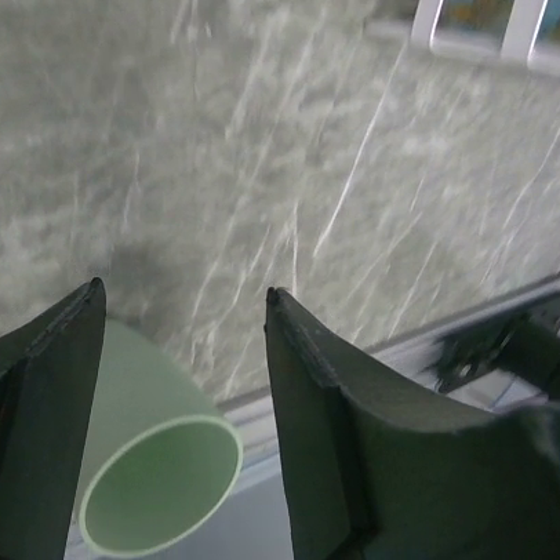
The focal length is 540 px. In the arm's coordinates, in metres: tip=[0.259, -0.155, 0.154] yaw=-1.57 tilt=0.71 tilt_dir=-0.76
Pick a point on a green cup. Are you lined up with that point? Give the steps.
Green cup: pixel (163, 453)
Where the gripper would land if lowered vertically: (47, 170)
Offset right in the image ≈ 0.029 m
Offset up in the image ≈ -0.138 m
Image right, in the arm's axes = (cos(yaw), sin(yaw)) = (cos(-1.57), sin(-1.57)) = (0.001, -1.000)
Image up, in the arm's axes = (-sin(yaw), cos(yaw)) = (1.000, 0.001)
Move = offset right × image right + offset up × image up = 0.029 × (0.001, -1.000) + (-0.138) × (1.000, 0.001) = (-0.138, -0.029) m
Target = tip + move = (0.259, -0.155) + (-0.138, -0.029) = (0.121, -0.184) m
Distance to move = √((-0.138)² + (-0.029)²) = 0.141 m
Lined up (within 0.02 m)? 0.141 ≥ 0.02, so no
